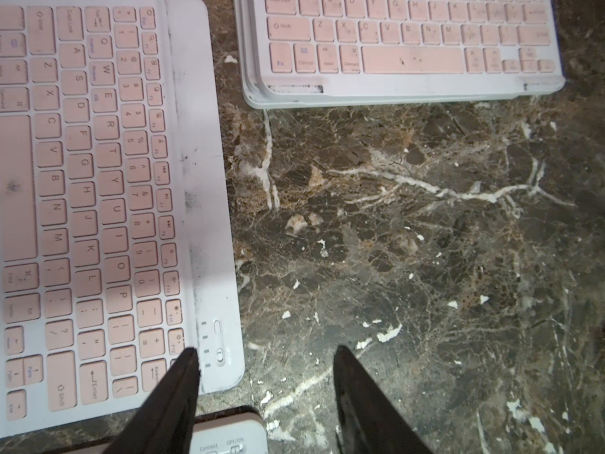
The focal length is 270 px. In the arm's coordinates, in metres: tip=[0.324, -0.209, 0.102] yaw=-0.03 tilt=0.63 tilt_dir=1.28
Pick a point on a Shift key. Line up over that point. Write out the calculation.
Shift key: pixel (284, 27)
Where the gripper would land: (242, 311)
Error right in the picture ≈ 0.027 m
Error up in the picture ≈ 0.183 m
Picture right, in the arm's axes = (cos(yaw), sin(yaw)) = (cos(-0.03), sin(-0.03)) = (1.000, -0.030)
Picture up, in the arm's axes = (-sin(yaw), cos(yaw)) = (0.030, 1.000)
Move = error right × picture right + error up × picture up = 0.027 × (1.000, -0.030) + 0.183 × (0.030, 1.000) = (0.032, 0.182) m
New position = tip + move = (0.324, -0.209) + (0.032, 0.182) = (0.356, -0.027) m
Length of the move = √(0.032² + 0.182²) = 0.185 m
Lined up to begin with (within 0.02 m)? 0.185 ≥ 0.02, so no
